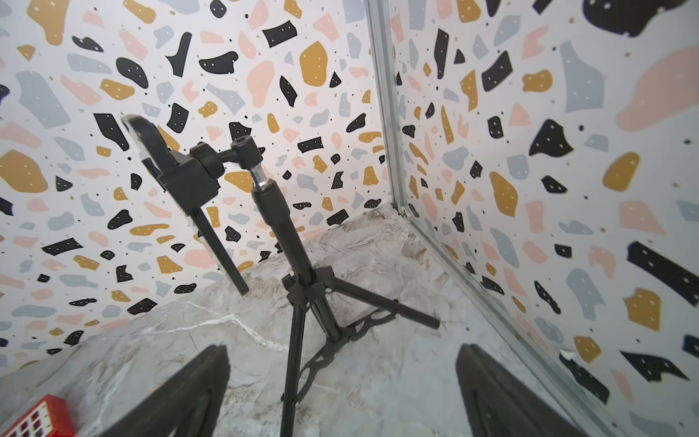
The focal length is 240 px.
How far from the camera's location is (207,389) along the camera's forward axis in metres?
0.081

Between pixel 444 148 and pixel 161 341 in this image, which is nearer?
pixel 444 148

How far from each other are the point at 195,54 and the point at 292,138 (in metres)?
0.197

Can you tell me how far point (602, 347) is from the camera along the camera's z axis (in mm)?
276

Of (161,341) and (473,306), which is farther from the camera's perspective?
(161,341)

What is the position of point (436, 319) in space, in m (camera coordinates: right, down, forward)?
(0.142, 0.147, 0.378)

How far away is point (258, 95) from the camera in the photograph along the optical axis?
44.9 centimetres

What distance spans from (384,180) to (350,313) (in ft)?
1.048

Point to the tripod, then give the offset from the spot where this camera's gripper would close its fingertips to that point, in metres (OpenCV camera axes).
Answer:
[299,295], offset (-0.054, 0.036, 0.195)

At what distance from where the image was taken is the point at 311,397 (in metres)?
0.355

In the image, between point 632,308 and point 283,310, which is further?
point 283,310

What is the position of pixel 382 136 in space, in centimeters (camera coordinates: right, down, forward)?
(8.6, -17.0, 55.8)

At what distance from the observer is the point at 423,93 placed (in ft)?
1.344

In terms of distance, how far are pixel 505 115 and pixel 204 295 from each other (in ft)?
2.082

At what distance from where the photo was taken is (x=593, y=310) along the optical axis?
0.270 metres

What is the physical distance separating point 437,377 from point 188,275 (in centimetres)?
55.4

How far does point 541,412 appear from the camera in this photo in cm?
6.3

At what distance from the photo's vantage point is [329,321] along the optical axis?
1.155 feet
